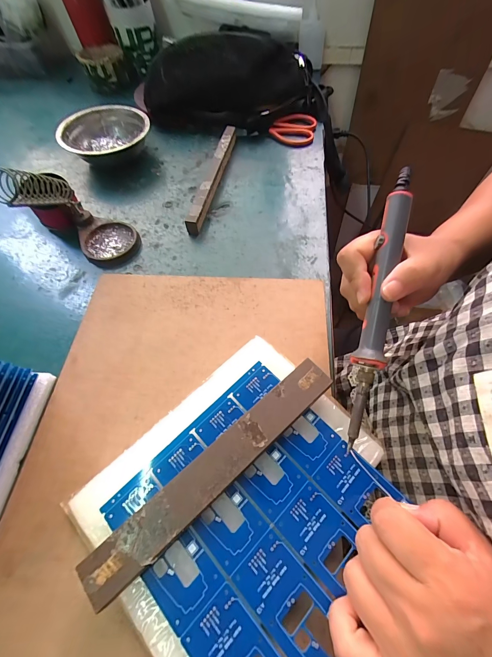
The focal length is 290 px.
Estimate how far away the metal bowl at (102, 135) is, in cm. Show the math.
Opposite edges: (55, 132), (149, 132)
Real size ≈ 14.3 cm
Size in the image = 149 - 55 = 94 px
Depth = focal length · real size / size in the image = 290 · 14.3 / 94 = 44.1 cm
